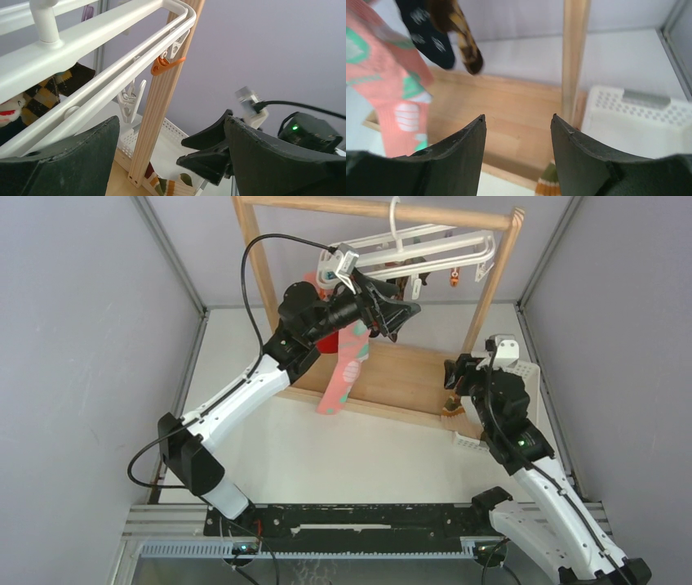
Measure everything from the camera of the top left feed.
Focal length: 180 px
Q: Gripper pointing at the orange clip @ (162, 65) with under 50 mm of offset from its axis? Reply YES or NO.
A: YES
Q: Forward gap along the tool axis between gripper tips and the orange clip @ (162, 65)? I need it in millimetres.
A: 96 mm
